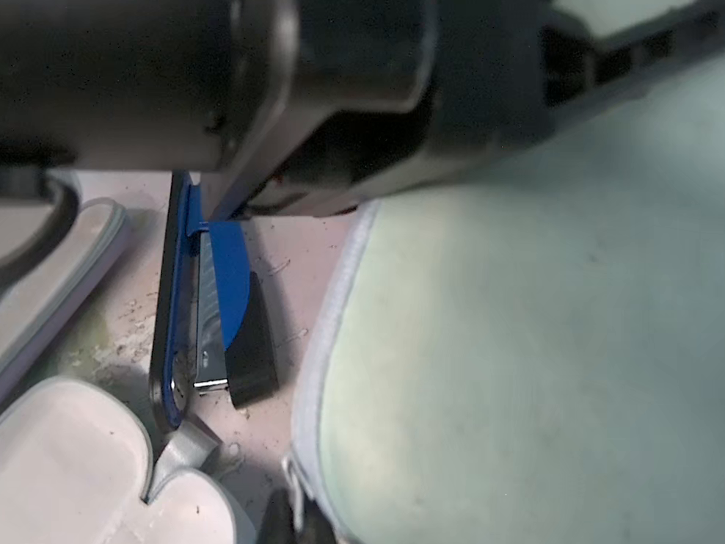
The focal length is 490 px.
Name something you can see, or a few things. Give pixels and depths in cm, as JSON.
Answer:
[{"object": "blue stapler", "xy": [207, 295], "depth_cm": 26.5}]

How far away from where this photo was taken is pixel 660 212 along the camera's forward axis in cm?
10.2

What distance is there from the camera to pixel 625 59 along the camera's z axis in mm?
86

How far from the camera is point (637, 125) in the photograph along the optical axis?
0.328 ft

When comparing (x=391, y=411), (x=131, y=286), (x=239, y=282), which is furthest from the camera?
(x=131, y=286)

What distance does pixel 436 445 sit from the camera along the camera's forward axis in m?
0.086

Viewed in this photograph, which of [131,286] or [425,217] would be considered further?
[131,286]

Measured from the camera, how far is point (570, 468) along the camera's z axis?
92 mm

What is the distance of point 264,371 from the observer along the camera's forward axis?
24.4 centimetres

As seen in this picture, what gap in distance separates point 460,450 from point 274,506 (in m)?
0.033

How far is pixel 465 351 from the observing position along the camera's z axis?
89 millimetres

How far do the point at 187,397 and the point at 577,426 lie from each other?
0.207 metres

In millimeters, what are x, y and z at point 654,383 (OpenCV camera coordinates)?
(50, 18, 98)

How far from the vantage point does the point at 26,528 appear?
0.231 m

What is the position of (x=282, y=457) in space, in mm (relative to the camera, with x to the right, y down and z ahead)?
(-41, 83, 246)

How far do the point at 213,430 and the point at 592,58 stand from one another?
0.234 metres

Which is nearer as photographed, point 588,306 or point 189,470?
point 588,306
